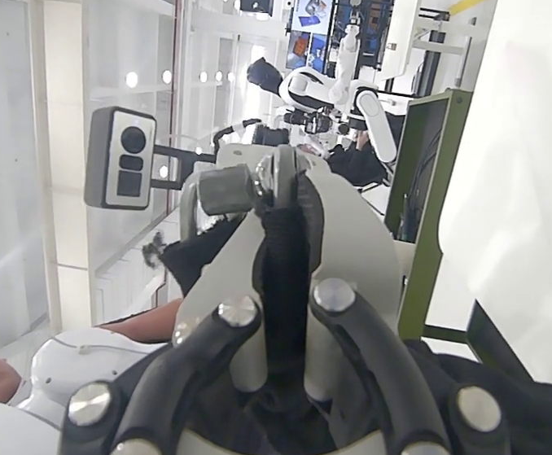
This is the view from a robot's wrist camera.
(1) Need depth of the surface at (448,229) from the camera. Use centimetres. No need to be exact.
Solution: about 59 cm
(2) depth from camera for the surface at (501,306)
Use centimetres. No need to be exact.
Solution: about 42 cm
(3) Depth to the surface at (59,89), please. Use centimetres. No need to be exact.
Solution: about 371 cm
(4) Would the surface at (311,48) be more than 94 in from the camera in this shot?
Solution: yes
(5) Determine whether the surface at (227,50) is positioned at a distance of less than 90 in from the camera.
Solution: no
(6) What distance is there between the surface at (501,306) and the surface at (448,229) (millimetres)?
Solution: about 187 mm
